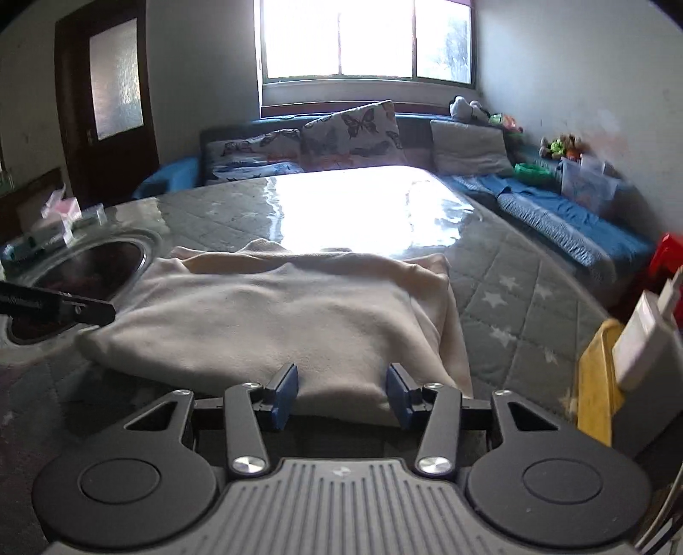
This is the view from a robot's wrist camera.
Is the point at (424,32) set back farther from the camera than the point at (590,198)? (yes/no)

yes

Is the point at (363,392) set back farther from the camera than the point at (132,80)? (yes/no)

no

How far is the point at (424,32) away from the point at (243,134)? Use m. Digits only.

2.10

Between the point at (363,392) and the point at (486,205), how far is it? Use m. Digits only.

1.74

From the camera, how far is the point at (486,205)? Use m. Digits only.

1.60

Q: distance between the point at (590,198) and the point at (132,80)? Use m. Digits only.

3.31

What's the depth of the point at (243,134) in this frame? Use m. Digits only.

1.78

